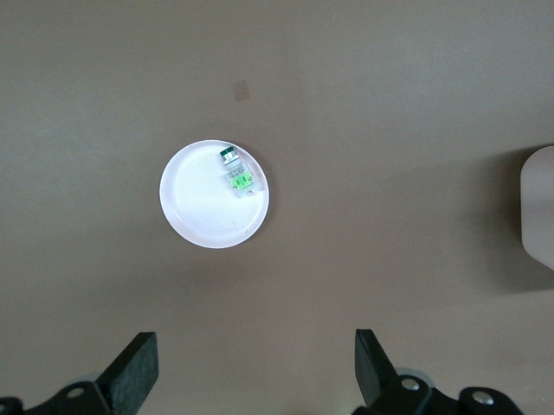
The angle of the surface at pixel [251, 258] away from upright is 90°.
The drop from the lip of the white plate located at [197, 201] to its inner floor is 13 millimeters.
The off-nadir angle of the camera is 11°.
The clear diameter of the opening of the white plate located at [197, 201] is 174 millimeters.
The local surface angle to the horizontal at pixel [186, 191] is 2°.
